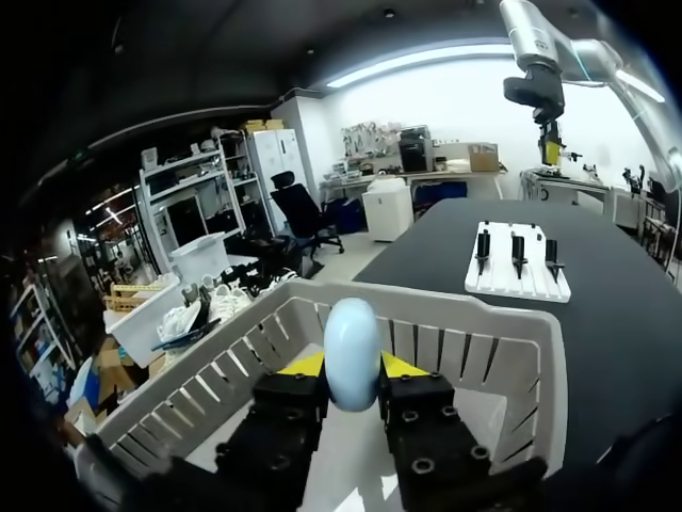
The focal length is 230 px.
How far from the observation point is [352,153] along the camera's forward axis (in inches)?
140.82

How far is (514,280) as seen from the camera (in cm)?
25.5

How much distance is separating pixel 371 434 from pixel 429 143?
312.9 centimetres

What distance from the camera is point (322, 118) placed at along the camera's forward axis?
3.462 m

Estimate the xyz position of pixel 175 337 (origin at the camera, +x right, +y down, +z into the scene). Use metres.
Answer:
(-0.569, 0.216, 0.511)

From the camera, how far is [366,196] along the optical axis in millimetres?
2487

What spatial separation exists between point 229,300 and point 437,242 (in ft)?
2.279

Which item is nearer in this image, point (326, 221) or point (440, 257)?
point (440, 257)

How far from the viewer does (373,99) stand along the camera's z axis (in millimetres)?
2895

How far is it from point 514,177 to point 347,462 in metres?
3.369

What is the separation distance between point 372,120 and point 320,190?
1499 millimetres

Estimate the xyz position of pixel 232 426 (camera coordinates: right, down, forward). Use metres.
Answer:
(-0.117, 0.149, 0.150)

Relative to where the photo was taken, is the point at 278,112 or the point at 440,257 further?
the point at 278,112

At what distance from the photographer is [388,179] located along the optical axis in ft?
7.863

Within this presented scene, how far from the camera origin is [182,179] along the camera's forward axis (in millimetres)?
2015

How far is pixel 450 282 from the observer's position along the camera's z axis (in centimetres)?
30.5

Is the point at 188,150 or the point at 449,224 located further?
the point at 188,150
